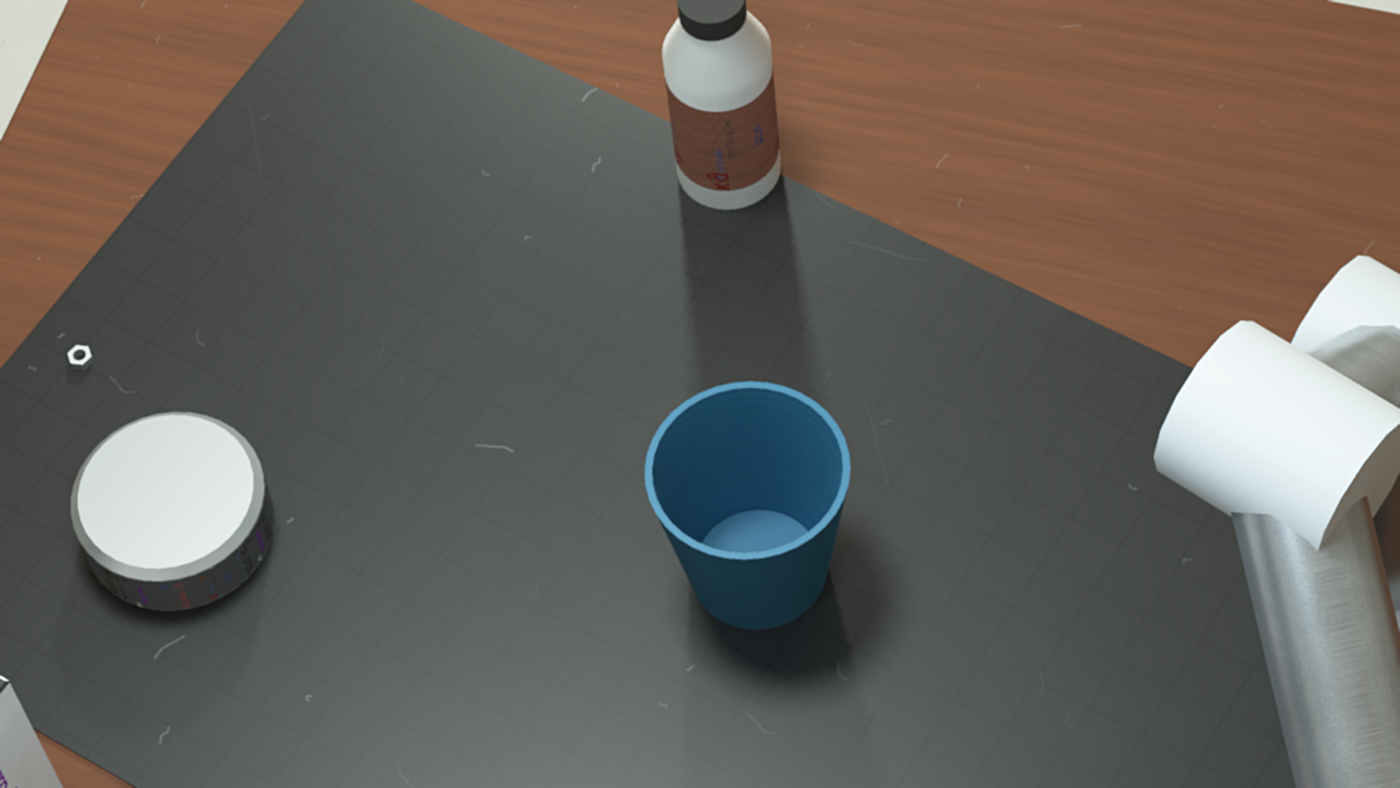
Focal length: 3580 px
the point at (x=129, y=138) distance to camera: 1.7 m
the can at (x=173, y=511) distance to camera: 1.6 m
the nut at (x=77, y=353) distance to camera: 1.6 m
the cup at (x=750, y=498) distance to camera: 1.6 m
the bottle at (x=722, y=103) distance to camera: 1.6 m
the point at (x=799, y=443) distance to camera: 1.5 m
farther target (the point at (x=1273, y=737), the point at (x=1322, y=622)): the point at (x=1273, y=737)
estimated depth of the point at (x=1349, y=192): 1.6 m
